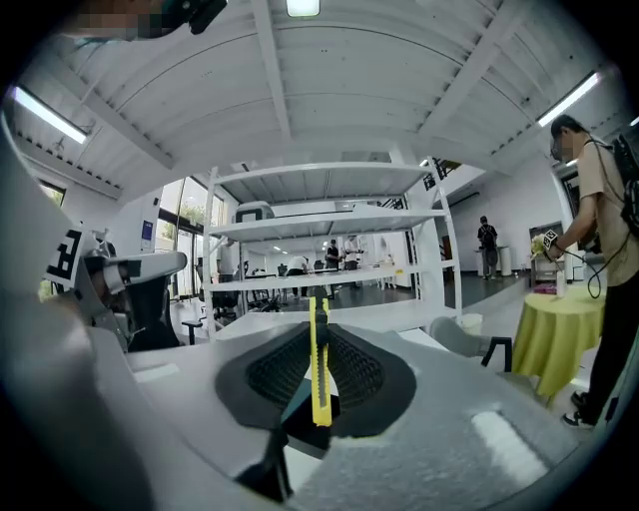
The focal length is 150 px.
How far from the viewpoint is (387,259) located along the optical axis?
385.2cm

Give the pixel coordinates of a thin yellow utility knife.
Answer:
(319,364)

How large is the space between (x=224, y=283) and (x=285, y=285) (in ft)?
1.435

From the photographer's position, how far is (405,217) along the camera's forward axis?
1021mm

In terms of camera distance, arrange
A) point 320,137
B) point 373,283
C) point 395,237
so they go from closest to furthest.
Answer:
point 320,137, point 395,237, point 373,283

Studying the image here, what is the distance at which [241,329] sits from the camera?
3.196ft

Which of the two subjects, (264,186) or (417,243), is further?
(417,243)

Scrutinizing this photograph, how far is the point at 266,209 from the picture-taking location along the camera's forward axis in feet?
3.746

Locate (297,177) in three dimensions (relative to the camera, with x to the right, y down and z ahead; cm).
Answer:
(-18.9, -59.1, 114.5)

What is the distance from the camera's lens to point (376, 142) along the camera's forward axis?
62.93 inches

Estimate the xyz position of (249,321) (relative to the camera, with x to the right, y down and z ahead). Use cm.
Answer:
(-61.9, 62.8, 116.4)

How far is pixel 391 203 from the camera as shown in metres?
5.555

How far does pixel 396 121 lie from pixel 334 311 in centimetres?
243.0

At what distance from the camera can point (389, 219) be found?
3.484ft

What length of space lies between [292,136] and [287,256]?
533.7 centimetres

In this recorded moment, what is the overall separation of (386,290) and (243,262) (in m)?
3.421

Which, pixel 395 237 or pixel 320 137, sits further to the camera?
pixel 395 237

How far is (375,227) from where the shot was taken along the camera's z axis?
1343 millimetres
